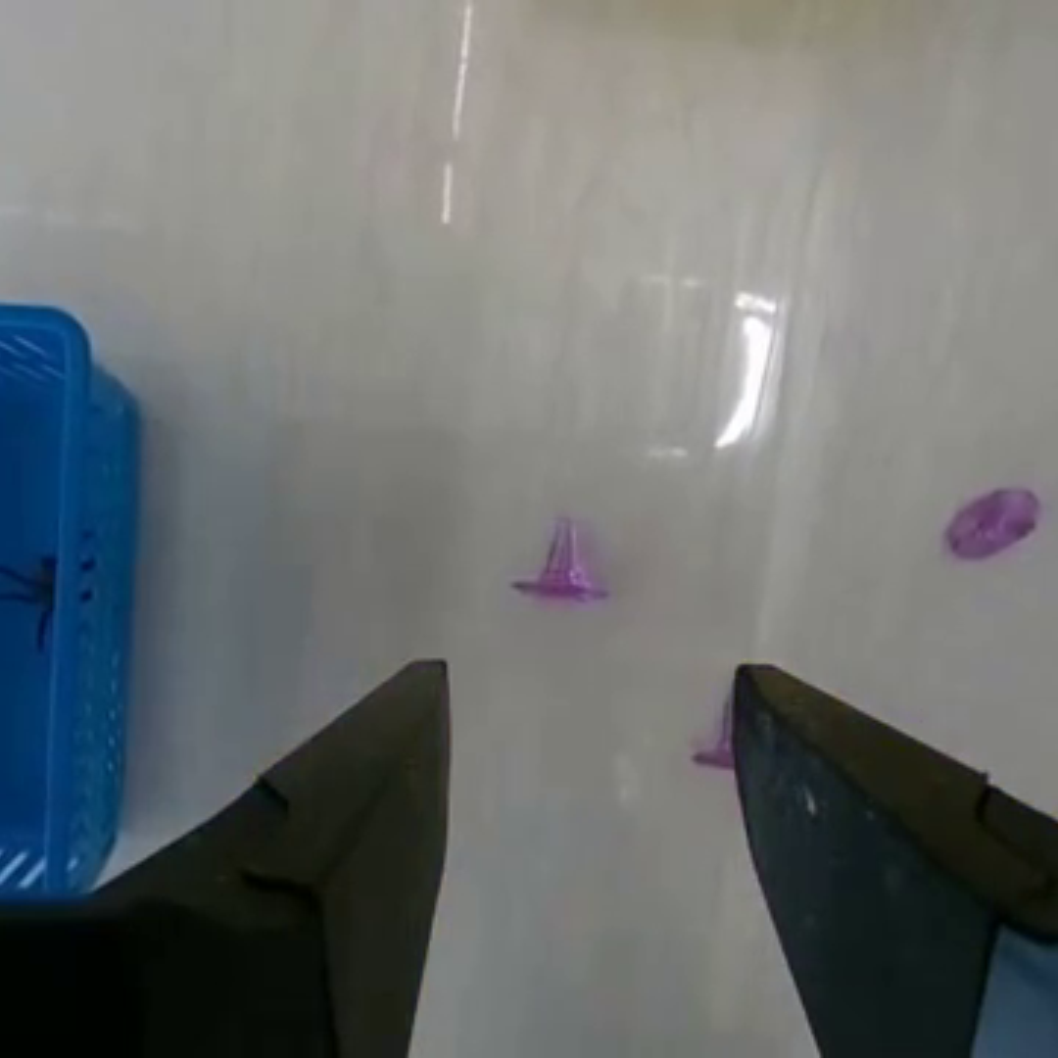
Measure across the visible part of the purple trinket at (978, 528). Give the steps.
True size ≈ 2.6 cm
Endpoints: (946, 545), (1038, 499)
Apparent size = √((1038 − 946)² + (545 − 499)²) = 103 px
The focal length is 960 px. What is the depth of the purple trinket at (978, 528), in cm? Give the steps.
Distance from the camera = focal length × true size / apparent size = 960 × 2.6 / 103 = 24.2 cm
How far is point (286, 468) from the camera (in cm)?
25.3
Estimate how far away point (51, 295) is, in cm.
25.2
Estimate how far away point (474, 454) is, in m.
0.251
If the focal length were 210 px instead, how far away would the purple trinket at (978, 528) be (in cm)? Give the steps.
Distance from the camera = focal length × true size / apparent size = 210 × 2.6 / 103 = 5.3 cm
